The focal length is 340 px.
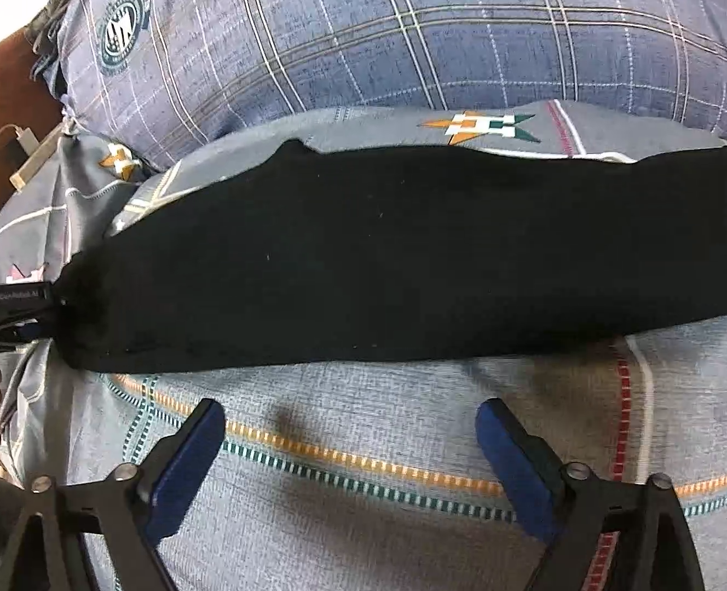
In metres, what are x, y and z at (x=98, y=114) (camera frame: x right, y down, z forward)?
(-0.449, -0.320, 0.381)

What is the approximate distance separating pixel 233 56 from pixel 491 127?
0.309 meters

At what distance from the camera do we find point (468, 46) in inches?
10.34

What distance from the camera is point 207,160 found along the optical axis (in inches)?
14.78

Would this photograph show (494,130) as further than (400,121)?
No

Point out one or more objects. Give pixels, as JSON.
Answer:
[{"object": "pants", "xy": [424, 259]}, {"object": "bed", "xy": [369, 511]}, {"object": "blue plaid pillow", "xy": [397, 13]}]

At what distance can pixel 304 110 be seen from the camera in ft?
1.174

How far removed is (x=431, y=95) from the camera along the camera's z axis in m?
0.317

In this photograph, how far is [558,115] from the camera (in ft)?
0.816

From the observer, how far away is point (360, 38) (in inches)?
11.06

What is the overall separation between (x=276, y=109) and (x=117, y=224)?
0.904ft

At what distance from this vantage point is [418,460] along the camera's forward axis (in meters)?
0.130

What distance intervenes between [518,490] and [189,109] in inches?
20.28

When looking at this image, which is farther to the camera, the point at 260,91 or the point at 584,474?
the point at 260,91

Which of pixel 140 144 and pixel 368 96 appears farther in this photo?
pixel 140 144

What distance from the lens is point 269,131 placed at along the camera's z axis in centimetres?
36.1

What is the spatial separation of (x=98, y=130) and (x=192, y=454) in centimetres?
62.4

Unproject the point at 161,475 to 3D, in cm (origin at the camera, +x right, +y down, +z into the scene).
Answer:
(-5.3, 4.7, 6.7)
